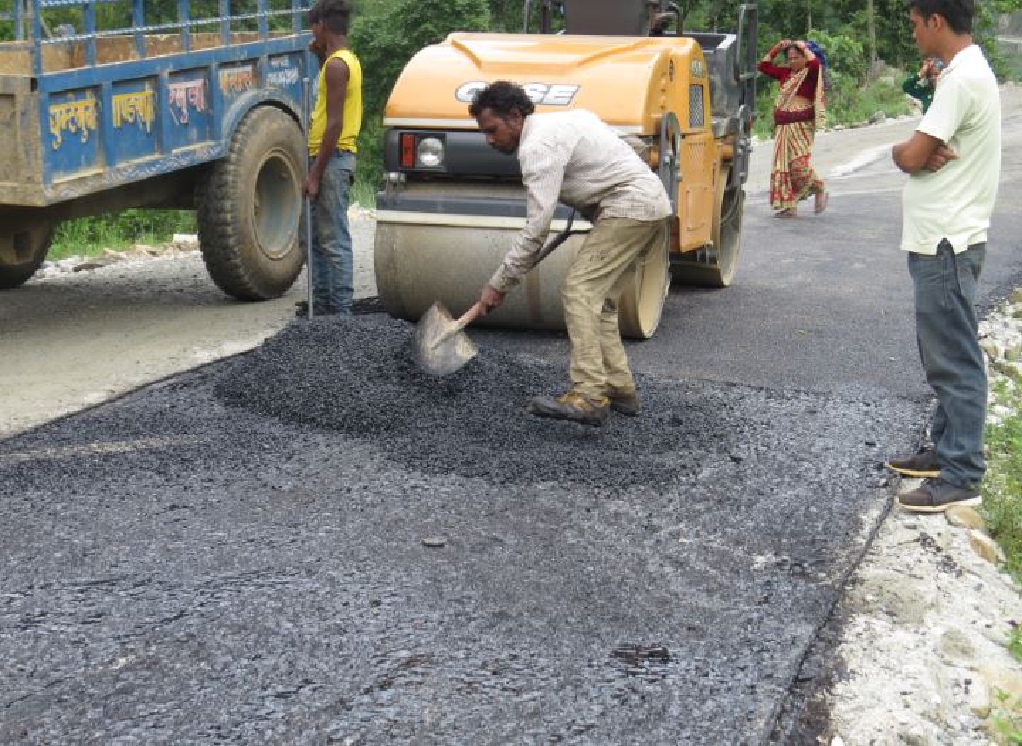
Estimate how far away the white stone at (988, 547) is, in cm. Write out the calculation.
Endpoints: (967, 530), (1004, 564)
Physical size ≈ 18.2 cm
Apparent size = √((1004 - 967)² + (564 - 530)²) = 50 px
Focal length ≈ 1370 px
Distance = focal length × physical size / apparent size = 1370 × 18.2 / 50 = 498.7 cm
